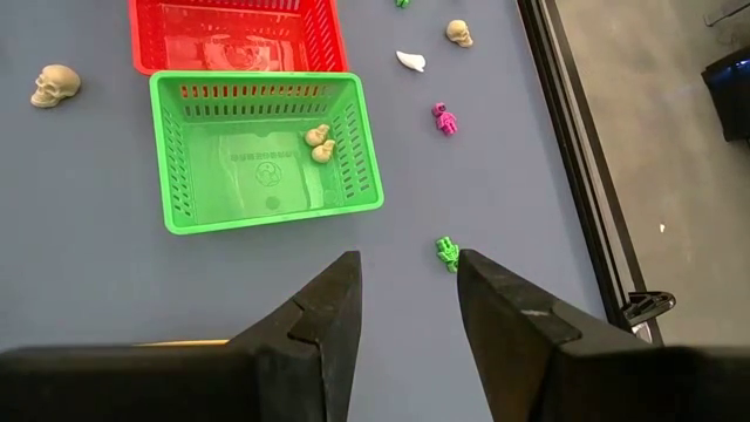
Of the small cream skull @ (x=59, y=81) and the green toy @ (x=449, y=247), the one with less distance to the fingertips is the green toy.
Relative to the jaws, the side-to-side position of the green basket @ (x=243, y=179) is 5 inches left.
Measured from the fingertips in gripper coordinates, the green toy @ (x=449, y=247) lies 2 inches right, 4 inches down and 9 inches forward.
